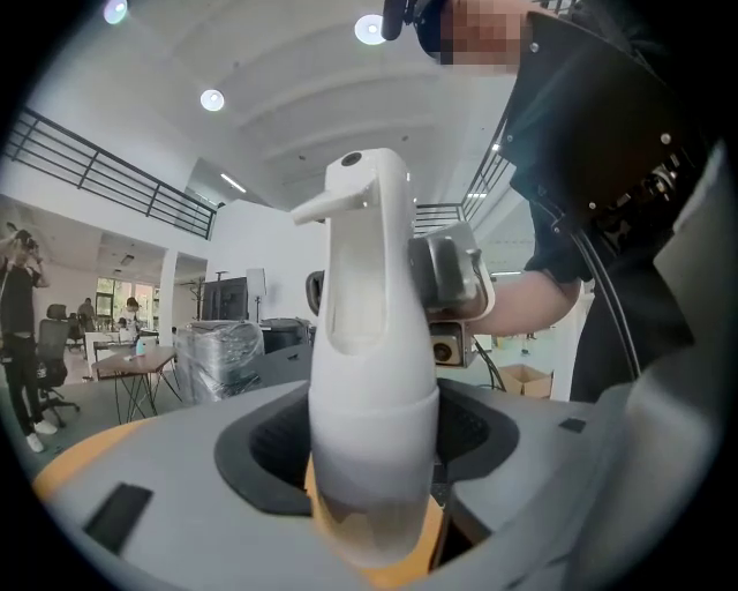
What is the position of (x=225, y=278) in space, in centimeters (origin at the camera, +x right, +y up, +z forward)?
(-305.0, 27.5, 307.5)

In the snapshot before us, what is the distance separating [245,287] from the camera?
8.592ft

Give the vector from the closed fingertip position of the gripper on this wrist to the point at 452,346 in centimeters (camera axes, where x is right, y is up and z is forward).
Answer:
(6.9, 0.3, 3.7)

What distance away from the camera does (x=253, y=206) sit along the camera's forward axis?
329.8 centimetres

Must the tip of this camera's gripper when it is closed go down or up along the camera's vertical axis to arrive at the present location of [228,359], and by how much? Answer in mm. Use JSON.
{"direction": "down", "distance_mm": 461}

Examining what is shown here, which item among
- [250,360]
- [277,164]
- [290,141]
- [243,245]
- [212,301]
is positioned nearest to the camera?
[250,360]

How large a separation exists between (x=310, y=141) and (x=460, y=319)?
638.2 centimetres

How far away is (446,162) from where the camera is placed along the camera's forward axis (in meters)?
4.84

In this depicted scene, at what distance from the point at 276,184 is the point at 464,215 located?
261.25 inches

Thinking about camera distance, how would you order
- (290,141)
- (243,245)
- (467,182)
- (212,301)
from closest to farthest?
1. (212,301)
2. (243,245)
3. (290,141)
4. (467,182)

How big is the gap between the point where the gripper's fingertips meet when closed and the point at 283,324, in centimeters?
210.7

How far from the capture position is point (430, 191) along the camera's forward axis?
20.891 ft

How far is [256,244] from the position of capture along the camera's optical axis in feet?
10.19

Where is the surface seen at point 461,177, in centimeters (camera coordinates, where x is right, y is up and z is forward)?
(348.2, 430.8, 538.2)

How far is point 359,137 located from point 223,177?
442.1cm

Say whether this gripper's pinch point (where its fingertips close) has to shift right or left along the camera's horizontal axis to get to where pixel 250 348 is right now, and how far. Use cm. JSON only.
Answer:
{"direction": "left", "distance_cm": 99.8}

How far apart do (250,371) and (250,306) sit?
6.015 feet

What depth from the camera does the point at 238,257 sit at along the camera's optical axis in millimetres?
3156

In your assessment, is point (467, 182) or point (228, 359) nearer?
point (228, 359)

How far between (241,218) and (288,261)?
193.3 cm

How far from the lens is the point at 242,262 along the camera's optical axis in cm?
311.2

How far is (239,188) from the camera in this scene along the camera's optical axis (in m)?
4.62

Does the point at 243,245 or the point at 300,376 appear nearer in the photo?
the point at 300,376

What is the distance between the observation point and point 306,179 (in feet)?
18.73

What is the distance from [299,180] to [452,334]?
7.55 m

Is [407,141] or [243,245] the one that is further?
[407,141]

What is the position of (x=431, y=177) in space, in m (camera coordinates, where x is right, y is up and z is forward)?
(2.355, 4.304, 5.630)
